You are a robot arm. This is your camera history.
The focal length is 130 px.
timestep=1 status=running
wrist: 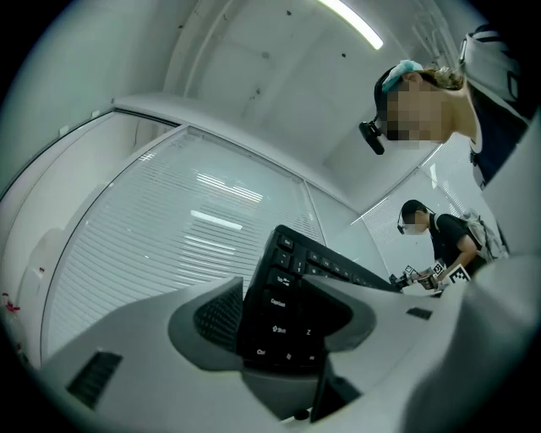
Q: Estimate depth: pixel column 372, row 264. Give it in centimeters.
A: 106.9
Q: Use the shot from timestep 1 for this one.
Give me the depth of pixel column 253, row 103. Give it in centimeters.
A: 161.8
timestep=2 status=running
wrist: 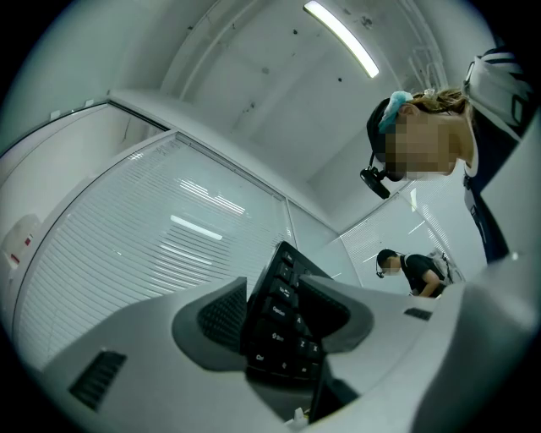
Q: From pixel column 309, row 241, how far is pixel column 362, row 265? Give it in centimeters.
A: 103.8
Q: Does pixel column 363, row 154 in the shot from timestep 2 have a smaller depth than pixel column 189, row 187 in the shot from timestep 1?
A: no
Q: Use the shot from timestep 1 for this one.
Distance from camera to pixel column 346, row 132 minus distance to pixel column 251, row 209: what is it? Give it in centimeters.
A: 128.8
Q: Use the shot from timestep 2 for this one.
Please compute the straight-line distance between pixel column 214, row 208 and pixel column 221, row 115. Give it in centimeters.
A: 188.9
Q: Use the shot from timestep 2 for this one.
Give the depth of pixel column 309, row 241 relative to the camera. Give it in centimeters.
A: 115.4
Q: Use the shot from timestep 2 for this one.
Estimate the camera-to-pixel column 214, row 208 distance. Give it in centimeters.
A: 68.1
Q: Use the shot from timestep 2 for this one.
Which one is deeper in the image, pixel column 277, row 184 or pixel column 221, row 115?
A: pixel column 221, row 115
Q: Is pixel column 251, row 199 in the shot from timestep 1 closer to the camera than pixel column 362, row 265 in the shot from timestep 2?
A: yes
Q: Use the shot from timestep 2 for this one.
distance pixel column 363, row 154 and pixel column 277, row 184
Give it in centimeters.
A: 190.0
